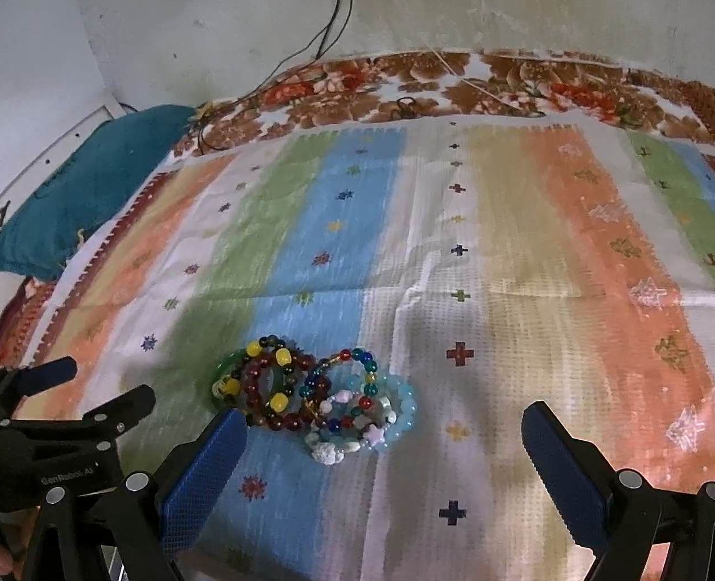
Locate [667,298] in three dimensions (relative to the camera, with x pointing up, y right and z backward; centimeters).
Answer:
(-0.1, 28.4, -22.4)

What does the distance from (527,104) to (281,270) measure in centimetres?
54.2

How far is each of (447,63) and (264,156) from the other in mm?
455

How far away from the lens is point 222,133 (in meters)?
0.734

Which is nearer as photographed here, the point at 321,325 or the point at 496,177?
the point at 321,325

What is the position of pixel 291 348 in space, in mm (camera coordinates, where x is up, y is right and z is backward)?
(-49, -56, -290)

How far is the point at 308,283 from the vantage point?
337 mm

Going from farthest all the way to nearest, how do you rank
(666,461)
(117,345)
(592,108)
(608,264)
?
1. (592,108)
2. (117,345)
3. (608,264)
4. (666,461)

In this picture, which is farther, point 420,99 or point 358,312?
point 420,99

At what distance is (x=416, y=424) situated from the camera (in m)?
0.217

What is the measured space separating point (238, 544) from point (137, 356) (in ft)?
0.776

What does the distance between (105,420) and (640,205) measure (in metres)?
0.539

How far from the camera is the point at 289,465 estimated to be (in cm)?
21.9

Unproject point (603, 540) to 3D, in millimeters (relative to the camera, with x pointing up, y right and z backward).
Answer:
(-55, 53, -46)

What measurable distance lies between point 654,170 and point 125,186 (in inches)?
40.68

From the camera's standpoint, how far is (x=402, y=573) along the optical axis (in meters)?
0.152

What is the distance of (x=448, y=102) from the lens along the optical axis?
22.80 inches

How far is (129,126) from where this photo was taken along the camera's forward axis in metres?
0.713

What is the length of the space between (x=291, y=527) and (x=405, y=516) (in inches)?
3.02

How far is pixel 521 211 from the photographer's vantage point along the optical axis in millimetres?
339

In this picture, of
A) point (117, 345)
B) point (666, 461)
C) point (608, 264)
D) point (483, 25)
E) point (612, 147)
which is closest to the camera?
point (666, 461)

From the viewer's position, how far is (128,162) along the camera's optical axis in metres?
0.666
